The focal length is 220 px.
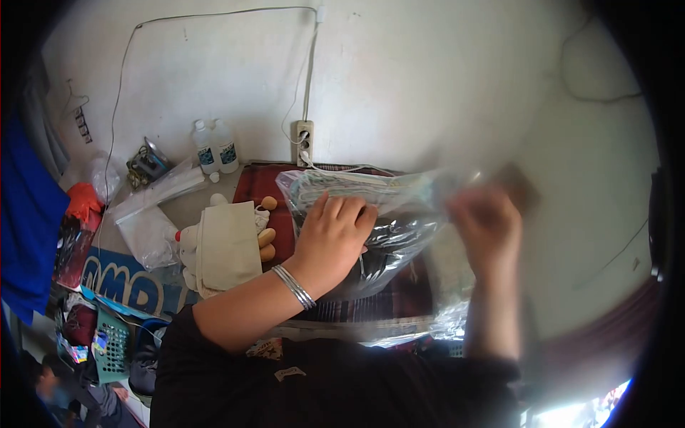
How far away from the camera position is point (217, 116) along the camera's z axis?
66.9 centimetres

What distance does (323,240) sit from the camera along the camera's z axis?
260mm

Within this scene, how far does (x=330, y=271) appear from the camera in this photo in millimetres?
259

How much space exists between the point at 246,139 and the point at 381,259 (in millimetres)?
717

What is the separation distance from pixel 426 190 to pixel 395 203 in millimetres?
76

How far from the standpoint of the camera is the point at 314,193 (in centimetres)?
32.6

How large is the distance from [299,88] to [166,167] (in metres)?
0.670

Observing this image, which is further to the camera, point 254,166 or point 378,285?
point 254,166

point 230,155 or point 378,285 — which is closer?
point 378,285

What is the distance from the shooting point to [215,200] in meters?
0.650

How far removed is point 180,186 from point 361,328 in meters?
0.801

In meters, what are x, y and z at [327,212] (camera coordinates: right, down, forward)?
(-0.004, -0.014, 0.272)

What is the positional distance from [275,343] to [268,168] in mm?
670

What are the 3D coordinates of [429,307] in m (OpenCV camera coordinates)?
(0.293, 0.247, 0.567)

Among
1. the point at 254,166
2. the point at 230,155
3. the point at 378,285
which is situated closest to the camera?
the point at 378,285

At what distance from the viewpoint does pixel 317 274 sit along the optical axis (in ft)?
0.840

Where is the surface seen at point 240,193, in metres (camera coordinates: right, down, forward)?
(-0.315, -0.104, 0.726)

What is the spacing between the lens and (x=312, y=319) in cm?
54.1

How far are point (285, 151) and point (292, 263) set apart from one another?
69.7cm

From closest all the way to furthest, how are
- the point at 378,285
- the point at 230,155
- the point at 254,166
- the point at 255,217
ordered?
the point at 378,285, the point at 255,217, the point at 230,155, the point at 254,166

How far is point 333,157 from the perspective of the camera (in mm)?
882

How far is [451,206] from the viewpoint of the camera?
19.1cm
